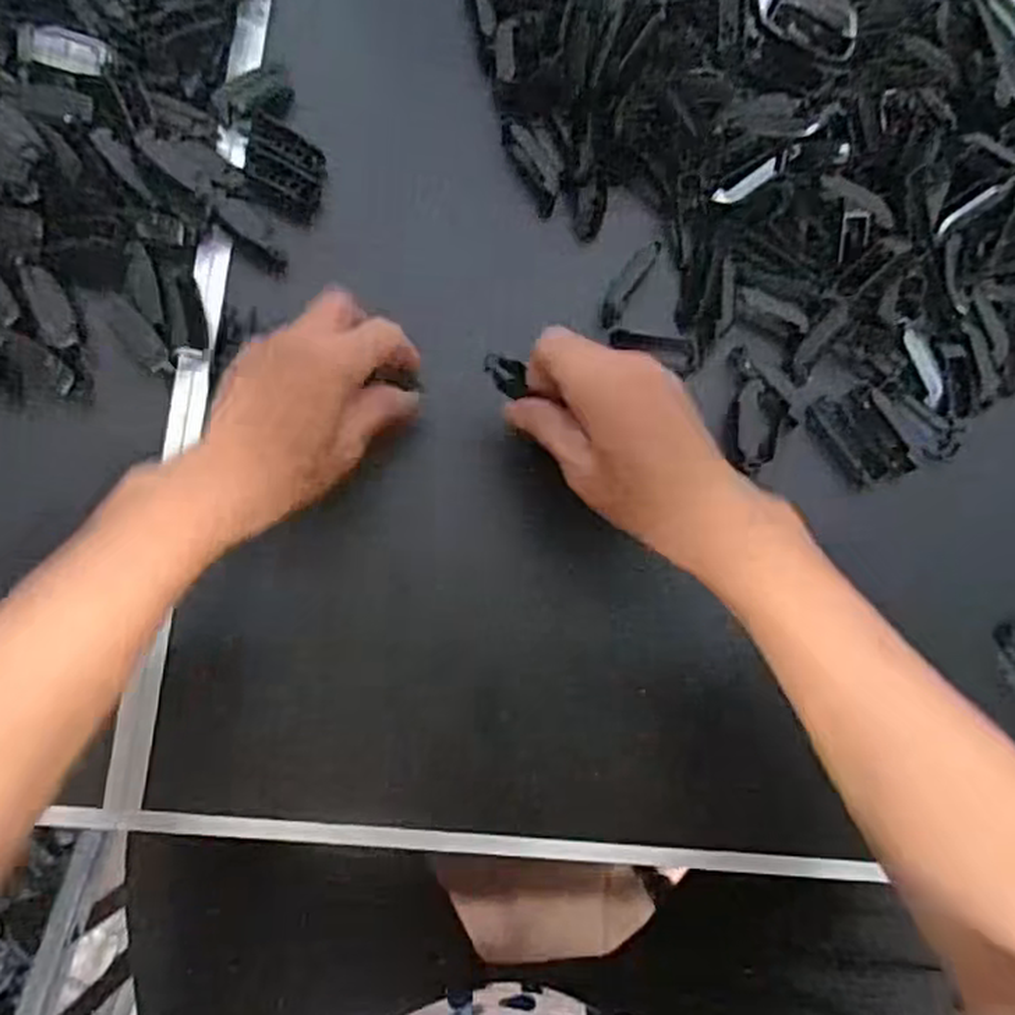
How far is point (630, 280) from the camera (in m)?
0.484
